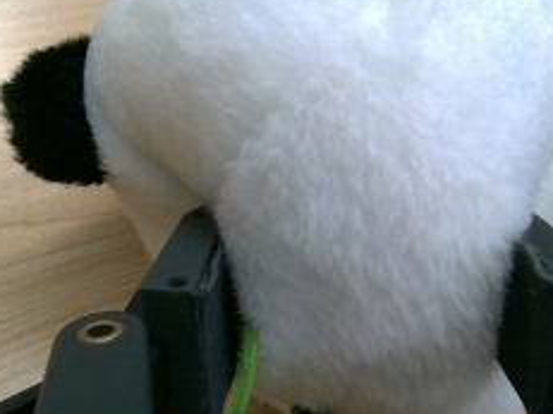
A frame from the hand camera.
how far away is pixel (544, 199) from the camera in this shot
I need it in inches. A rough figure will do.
About 4 inches
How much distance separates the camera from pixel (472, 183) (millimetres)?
About 85 millimetres
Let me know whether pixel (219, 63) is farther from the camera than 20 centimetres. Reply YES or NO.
NO
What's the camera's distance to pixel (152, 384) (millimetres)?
About 63 millimetres
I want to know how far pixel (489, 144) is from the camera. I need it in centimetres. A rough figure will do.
About 9 centimetres
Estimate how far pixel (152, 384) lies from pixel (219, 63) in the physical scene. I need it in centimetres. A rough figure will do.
About 6 centimetres
